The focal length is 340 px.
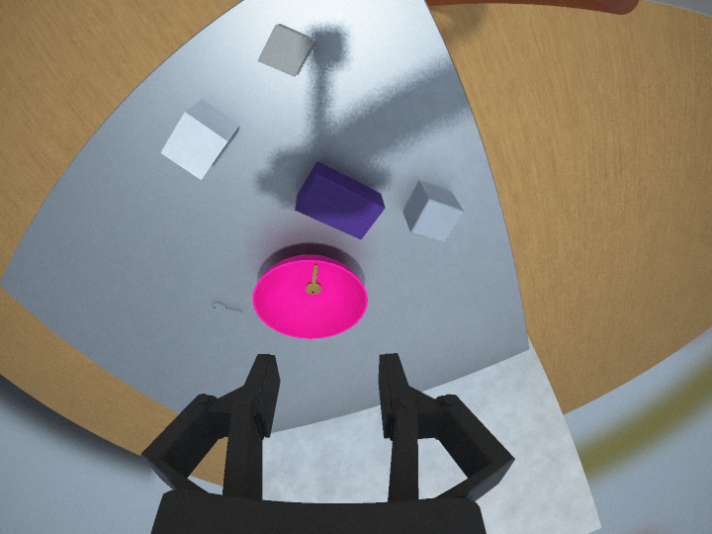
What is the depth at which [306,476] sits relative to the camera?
69.2 cm

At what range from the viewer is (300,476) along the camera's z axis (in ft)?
2.29

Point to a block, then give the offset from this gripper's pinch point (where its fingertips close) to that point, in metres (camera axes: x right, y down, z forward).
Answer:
(339, 201), offset (-0.005, -0.110, 0.205)

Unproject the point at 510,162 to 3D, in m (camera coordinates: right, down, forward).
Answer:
(0.628, -0.423, 1.230)

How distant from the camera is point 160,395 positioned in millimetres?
665

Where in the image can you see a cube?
[199, 137]

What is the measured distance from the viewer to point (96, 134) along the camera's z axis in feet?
0.93

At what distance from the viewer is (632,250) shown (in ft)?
5.38

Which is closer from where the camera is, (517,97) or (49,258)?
(49,258)

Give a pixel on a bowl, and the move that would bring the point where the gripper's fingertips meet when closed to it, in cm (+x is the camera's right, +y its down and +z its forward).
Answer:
(309, 310), offset (-5.6, 1.9, 34.3)

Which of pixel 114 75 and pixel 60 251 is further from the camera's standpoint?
pixel 114 75

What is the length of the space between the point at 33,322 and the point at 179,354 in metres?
2.29

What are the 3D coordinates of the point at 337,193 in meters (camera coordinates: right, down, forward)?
(-0.019, -0.075, 0.337)

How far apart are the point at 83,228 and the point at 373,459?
0.69m

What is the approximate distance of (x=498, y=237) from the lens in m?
0.44

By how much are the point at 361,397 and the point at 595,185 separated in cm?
146.6

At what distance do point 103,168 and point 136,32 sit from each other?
90.7 centimetres

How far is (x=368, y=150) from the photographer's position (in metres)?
0.34

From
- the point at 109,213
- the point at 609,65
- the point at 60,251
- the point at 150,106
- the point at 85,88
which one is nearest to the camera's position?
the point at 150,106

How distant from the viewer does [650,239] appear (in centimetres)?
159.2

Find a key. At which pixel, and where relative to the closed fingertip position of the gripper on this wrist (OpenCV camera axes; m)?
[313, 285], offset (-0.045, -0.018, 0.317)
